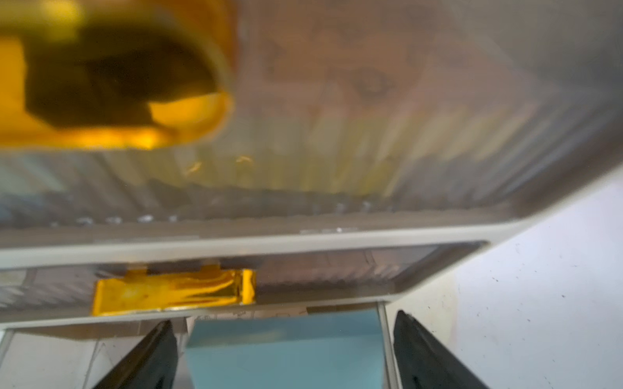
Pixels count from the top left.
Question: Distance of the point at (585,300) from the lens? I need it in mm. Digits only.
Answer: 254

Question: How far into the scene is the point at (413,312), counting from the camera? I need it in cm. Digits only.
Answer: 22.4

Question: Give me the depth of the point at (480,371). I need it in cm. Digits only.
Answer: 21.1

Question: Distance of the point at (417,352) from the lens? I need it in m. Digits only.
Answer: 0.093

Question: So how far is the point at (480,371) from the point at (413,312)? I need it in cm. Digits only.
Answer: 5.4

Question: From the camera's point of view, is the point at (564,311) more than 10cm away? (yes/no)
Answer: Yes.

